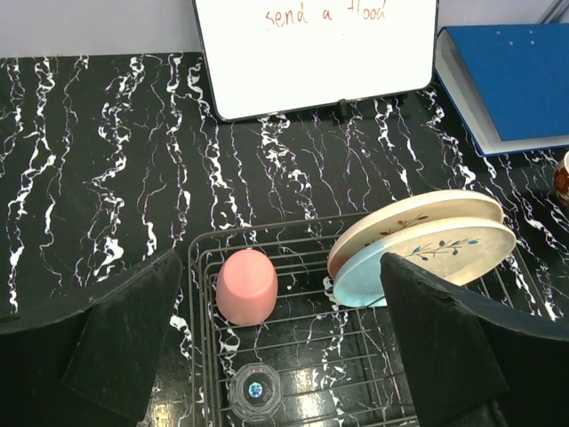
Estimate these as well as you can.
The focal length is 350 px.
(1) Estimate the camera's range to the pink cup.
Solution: Approximately 13.9 inches.
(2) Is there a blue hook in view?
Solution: Nope.
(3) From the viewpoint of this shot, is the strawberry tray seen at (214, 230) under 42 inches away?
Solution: I can't spot any strawberry tray.
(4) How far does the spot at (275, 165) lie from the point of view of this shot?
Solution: Maybe 23.1 inches.
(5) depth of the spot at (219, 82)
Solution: About 23.0 inches.
